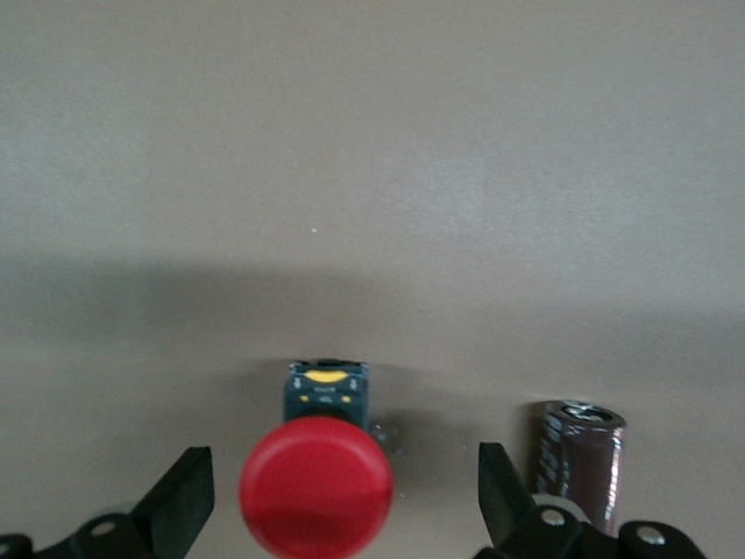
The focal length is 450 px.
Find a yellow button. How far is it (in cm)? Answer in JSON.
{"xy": [327, 377], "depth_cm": 14.7}
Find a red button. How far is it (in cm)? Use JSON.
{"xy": [317, 480], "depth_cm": 10.9}
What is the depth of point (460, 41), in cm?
17.7
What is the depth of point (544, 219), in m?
0.18
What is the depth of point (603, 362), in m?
0.19
